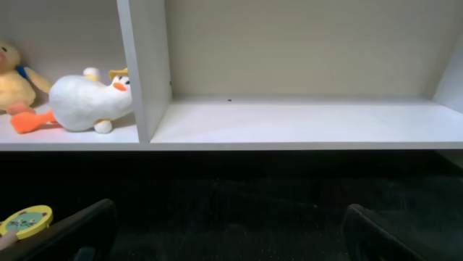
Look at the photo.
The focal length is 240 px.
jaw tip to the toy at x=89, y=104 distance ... 28.6 cm
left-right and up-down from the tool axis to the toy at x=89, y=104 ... 18.8 cm left, 3.9 cm down
